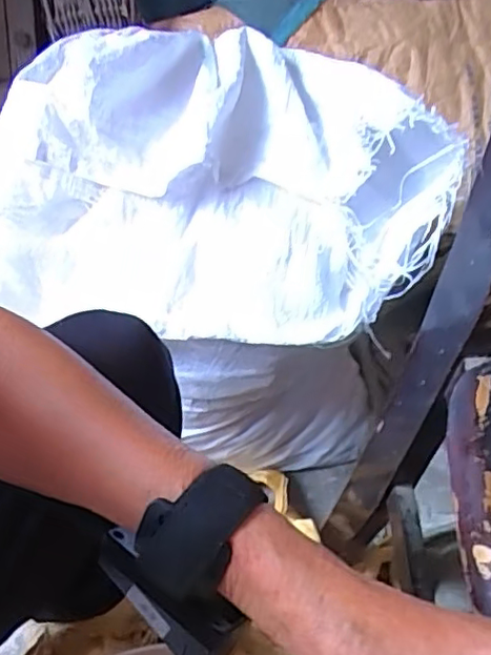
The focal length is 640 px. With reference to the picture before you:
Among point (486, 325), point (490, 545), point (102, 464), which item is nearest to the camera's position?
point (102, 464)

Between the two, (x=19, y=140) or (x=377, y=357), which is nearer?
(x=19, y=140)

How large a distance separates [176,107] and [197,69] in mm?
48

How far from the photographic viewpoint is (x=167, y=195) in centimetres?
54.3

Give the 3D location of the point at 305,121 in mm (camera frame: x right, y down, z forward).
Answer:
(52, -181, 570)

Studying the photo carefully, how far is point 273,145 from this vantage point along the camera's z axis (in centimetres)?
57.0

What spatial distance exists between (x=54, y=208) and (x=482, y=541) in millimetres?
399

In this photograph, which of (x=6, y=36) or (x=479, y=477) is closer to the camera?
(x=479, y=477)

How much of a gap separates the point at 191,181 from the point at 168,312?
0.12 m

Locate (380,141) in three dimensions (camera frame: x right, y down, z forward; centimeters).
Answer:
(10.5, -14.7, 51.7)

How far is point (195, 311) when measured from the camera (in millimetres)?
521

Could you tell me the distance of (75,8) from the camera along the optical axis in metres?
0.85

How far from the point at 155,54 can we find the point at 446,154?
249 millimetres

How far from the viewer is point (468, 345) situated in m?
0.42

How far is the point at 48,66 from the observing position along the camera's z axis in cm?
56.6

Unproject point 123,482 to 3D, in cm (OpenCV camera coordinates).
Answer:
(-4.7, 6.0, 24.6)

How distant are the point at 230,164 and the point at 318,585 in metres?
0.43

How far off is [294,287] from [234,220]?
0.08m

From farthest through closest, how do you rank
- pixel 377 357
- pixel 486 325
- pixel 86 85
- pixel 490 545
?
pixel 377 357 → pixel 86 85 → pixel 486 325 → pixel 490 545

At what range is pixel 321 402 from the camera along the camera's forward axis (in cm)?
77.2

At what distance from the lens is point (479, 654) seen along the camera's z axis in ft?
0.67

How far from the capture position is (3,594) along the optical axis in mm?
419

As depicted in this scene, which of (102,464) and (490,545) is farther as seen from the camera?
(490,545)
